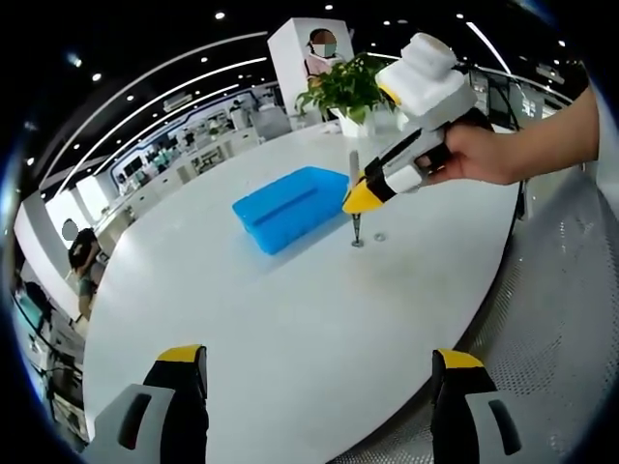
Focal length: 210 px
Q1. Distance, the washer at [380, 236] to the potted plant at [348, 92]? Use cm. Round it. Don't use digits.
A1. Fifty-six centimetres.

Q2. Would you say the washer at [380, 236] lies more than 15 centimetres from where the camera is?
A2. Yes.

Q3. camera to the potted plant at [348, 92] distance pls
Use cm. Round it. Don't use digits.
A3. Fifty-two centimetres.

